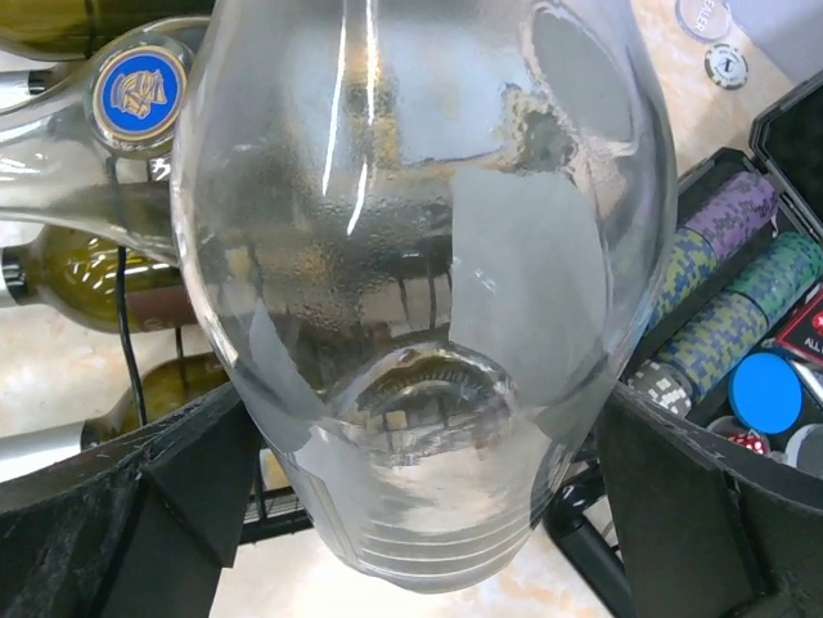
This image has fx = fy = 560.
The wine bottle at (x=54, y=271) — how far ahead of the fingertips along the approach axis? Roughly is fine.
Around 11 centimeters forward.
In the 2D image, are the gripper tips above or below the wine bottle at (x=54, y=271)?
In the 2D image, the gripper tips are below the wine bottle at (x=54, y=271).
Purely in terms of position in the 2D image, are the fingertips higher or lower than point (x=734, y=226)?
The fingertips are lower in the 2D image.
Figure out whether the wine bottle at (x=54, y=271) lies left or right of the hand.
Left for the wine bottle at (x=54, y=271).
